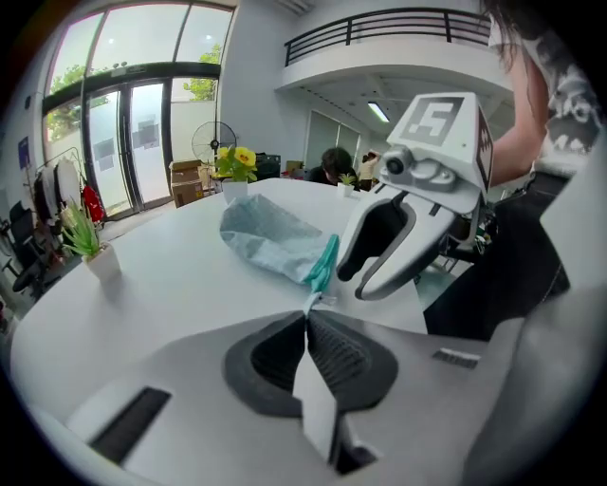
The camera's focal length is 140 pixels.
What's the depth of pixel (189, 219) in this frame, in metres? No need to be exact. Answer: 0.3 meters
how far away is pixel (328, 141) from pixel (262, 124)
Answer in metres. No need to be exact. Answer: 2.4 meters
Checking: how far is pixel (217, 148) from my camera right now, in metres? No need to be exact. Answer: 2.1 meters
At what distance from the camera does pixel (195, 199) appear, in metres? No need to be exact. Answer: 2.0 meters
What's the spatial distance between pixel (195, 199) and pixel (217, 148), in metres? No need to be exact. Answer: 1.0 meters
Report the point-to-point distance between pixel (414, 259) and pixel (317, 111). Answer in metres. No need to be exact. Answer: 4.8 meters
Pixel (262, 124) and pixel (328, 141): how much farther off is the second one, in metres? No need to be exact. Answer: 1.6 meters
